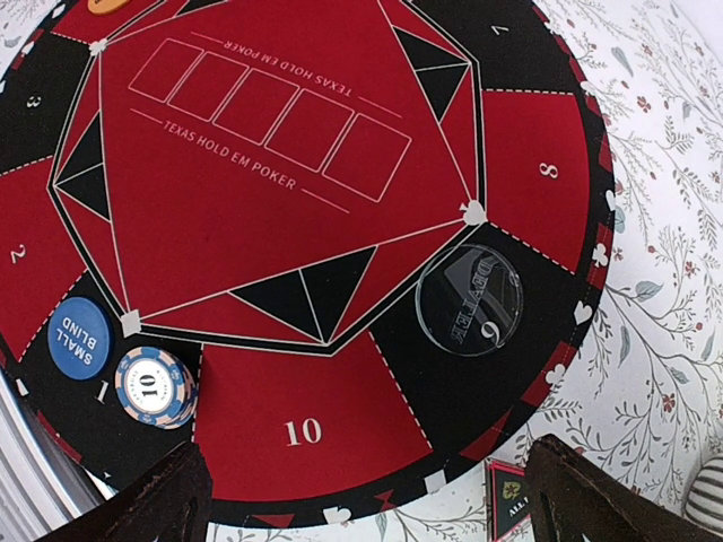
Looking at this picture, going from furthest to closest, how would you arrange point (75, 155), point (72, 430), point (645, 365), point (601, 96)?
point (601, 96), point (645, 365), point (75, 155), point (72, 430)

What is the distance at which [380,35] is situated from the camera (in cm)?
22.3

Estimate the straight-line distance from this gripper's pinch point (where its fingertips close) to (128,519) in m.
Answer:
0.061

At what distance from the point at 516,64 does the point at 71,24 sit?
1.147 ft

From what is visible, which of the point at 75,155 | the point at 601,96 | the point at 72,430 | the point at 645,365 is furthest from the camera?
the point at 601,96

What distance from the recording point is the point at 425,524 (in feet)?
0.615

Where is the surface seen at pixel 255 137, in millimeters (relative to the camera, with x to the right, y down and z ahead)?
(-61, -75, 205)

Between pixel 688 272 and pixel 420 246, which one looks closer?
pixel 420 246

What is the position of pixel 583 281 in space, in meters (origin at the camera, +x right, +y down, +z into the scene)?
(0.138, 0.008, 0.214)

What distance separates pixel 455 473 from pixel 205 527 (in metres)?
0.148

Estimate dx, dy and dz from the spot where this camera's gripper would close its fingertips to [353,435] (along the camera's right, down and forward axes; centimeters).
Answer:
(-0.7, 3.5, 9.6)

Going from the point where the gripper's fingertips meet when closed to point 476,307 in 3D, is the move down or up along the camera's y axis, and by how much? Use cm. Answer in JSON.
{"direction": "up", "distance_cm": 3.1}

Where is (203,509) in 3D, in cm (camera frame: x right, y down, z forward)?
(-4.6, 7.0, 8.9)

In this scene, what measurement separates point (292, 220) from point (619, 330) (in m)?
0.219

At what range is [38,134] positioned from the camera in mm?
191

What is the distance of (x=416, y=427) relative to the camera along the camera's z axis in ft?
0.633

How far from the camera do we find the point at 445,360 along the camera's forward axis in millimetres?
199

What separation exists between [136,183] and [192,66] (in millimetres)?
85

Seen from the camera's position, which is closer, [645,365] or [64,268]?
[64,268]

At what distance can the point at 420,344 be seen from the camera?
199 millimetres

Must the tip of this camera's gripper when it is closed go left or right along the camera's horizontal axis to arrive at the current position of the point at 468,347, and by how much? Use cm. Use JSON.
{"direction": "right", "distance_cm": 5.4}

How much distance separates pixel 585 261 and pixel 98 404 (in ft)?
1.007

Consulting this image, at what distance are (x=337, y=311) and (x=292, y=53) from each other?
16.2 cm

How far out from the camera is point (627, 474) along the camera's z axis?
203mm

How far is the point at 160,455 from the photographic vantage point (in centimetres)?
17.6

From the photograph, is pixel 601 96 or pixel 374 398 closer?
pixel 374 398

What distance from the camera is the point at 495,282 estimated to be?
0.661 ft
